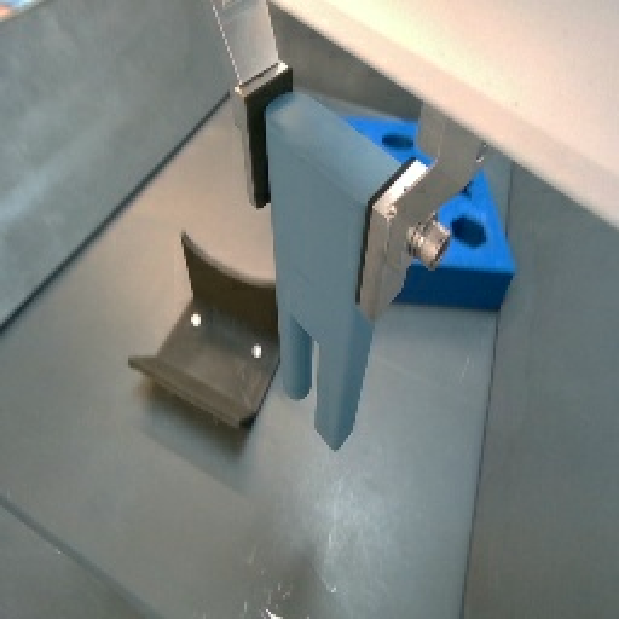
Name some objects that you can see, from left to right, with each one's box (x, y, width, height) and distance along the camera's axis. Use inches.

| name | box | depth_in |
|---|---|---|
| black curved bracket | [128, 235, 152, 193] | 15.6 |
| blue block with holes | [346, 116, 169, 194] | 16.1 |

